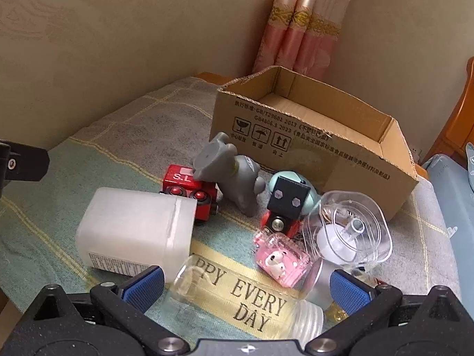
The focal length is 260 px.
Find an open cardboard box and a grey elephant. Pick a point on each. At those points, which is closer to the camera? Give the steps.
Open cardboard box: at (312, 135), depth ≈ 25.5 cm
Grey elephant: at (232, 173), depth ≈ 22.3 cm
Comparison: 22.3 < 25.5
Closer to the camera: grey elephant
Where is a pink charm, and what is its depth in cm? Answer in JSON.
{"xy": [281, 260], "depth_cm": 19.4}
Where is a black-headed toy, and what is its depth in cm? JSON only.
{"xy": [288, 201], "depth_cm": 20.2}
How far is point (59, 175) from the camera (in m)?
0.222
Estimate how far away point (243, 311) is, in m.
0.181
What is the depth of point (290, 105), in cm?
44.2
